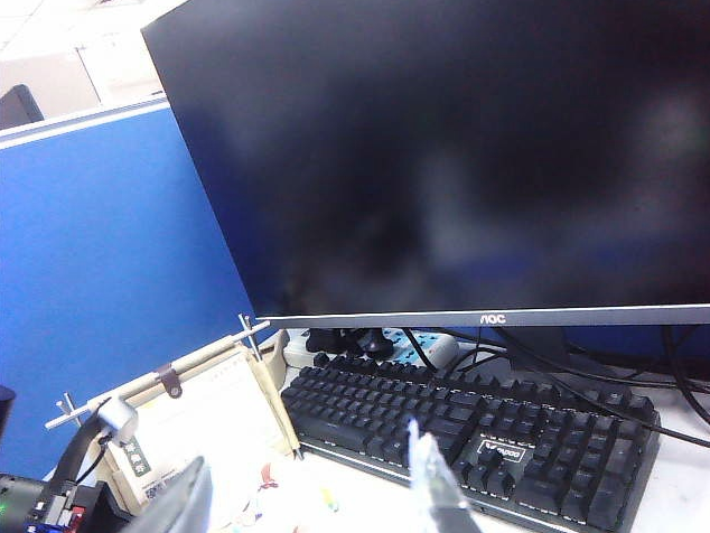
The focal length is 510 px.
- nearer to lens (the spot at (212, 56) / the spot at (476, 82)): spot at (476, 82)
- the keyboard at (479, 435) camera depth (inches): 19
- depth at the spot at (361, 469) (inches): 21
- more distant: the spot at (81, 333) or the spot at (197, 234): spot at (197, 234)
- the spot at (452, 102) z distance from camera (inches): 16
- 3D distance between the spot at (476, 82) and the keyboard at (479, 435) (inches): 12
